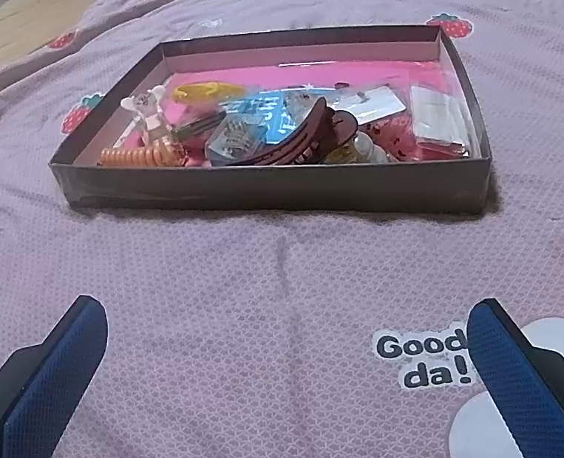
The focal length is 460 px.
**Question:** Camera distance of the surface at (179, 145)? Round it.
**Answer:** 0.33 meters

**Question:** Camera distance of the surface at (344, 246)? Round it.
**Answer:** 0.26 meters

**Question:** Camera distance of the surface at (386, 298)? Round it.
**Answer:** 0.23 meters

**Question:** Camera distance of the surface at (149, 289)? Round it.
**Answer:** 0.26 meters

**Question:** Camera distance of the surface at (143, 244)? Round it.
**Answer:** 0.29 meters

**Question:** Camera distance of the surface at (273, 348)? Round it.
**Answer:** 0.22 meters

